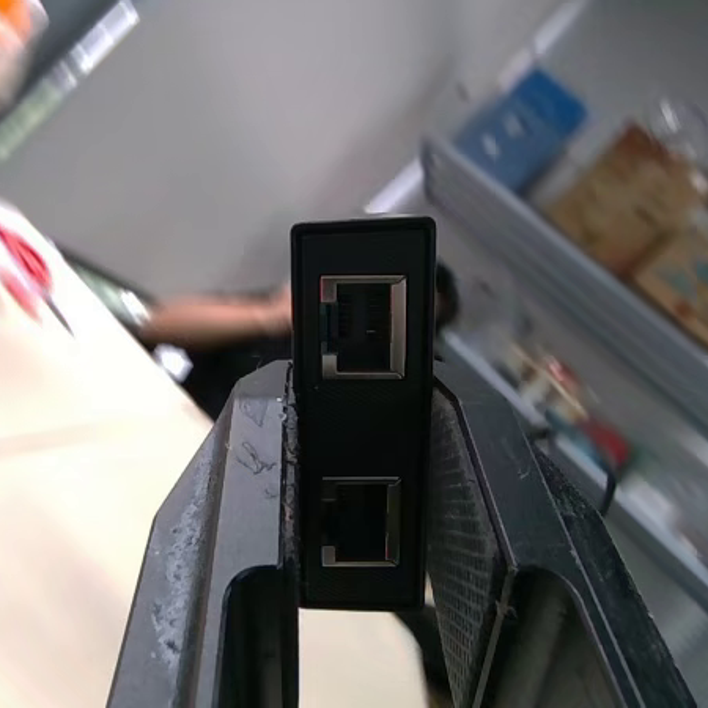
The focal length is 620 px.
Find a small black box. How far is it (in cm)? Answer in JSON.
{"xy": [361, 411], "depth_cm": 8.8}
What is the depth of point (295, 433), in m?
0.076
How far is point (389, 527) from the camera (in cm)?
8.9
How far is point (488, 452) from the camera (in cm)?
7.0
